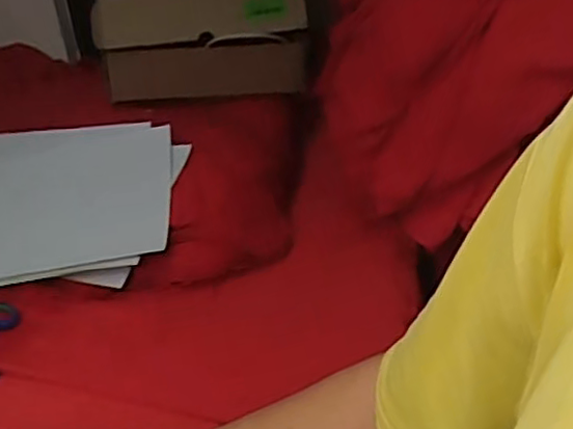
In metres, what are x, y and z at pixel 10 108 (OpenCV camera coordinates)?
(-0.403, -0.154, 0.996)

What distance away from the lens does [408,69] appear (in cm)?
66.1

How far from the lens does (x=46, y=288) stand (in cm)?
69.0

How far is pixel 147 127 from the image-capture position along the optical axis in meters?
0.838

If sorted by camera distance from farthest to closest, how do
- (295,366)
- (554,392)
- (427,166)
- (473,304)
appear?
1. (295,366)
2. (427,166)
3. (473,304)
4. (554,392)

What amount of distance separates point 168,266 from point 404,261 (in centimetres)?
24.6

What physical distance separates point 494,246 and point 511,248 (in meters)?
0.012

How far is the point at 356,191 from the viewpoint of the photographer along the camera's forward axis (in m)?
0.716

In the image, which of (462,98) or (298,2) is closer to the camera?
(462,98)

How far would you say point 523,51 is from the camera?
23.68 inches

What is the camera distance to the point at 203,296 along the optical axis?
714 mm

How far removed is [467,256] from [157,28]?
690mm

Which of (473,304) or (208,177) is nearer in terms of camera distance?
(473,304)

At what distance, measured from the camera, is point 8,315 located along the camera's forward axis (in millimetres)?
667

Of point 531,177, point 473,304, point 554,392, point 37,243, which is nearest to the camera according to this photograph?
point 554,392

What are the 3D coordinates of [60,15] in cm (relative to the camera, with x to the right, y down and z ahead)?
(-37.1, -32.5, 113.6)

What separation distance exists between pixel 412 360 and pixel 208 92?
67.4cm

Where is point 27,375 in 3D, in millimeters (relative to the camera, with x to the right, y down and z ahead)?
(-234, 145, 599)

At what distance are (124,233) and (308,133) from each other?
0.274 m

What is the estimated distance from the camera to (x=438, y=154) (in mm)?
662

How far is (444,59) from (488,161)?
0.102 m

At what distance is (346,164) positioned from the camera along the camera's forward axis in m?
0.712

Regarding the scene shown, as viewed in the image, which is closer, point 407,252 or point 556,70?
point 556,70
